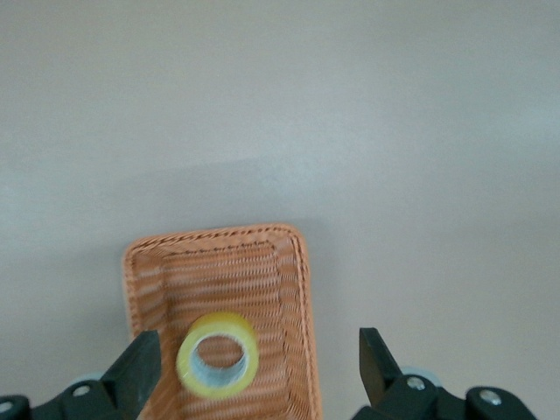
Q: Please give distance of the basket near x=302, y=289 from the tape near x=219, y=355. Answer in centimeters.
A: 16.9cm
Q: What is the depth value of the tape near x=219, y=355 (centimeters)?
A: 50.0cm
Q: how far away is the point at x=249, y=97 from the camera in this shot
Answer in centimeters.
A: 49.7cm
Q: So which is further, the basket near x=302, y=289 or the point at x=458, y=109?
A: The point at x=458, y=109
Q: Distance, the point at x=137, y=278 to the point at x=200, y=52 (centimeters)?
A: 33.2cm
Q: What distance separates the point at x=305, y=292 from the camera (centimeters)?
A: 45.6cm
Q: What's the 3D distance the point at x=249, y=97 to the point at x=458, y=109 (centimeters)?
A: 32.6cm
